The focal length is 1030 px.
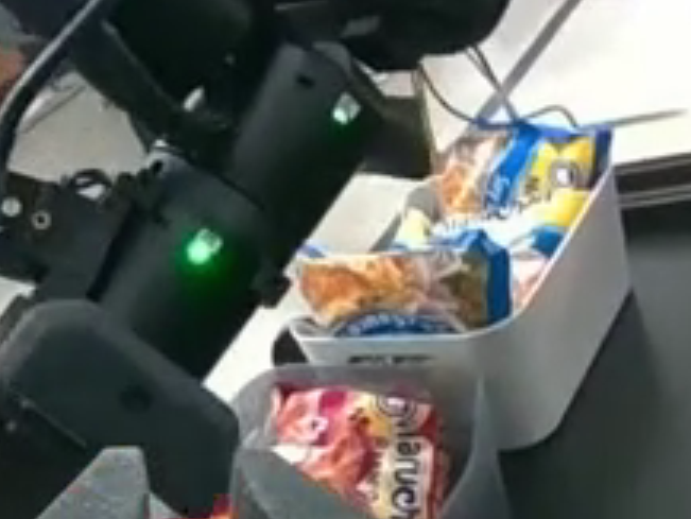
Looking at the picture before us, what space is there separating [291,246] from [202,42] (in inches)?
2.64

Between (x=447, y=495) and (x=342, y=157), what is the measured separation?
0.809ft

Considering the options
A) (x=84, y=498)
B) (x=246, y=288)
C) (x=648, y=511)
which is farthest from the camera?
(x=648, y=511)

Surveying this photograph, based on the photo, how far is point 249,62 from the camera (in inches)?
12.17

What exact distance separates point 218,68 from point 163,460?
12.4cm

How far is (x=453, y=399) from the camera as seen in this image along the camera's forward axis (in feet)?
1.72

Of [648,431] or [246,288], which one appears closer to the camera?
[246,288]

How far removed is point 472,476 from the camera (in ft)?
1.60

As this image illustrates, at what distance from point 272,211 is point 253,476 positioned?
21.8 centimetres

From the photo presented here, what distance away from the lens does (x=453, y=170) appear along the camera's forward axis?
696mm

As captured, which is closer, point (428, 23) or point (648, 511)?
point (428, 23)

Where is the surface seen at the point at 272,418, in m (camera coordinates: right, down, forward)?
(-0.040, 0.086, 0.558)

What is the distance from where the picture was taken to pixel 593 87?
3.35m

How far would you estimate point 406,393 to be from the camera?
531 millimetres

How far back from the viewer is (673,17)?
3651 millimetres

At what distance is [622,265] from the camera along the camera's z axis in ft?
2.19

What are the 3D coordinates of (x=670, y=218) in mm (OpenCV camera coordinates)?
(203, -25, 741)

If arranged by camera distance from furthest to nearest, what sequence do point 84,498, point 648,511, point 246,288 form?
1. point 648,511
2. point 246,288
3. point 84,498

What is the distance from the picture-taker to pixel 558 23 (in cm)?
390.2

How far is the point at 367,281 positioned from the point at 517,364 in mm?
84

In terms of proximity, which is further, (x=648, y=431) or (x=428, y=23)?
(x=648, y=431)

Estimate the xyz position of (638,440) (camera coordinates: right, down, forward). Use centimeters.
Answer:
(14.0, 9.1, 55.5)

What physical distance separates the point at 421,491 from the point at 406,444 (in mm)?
25
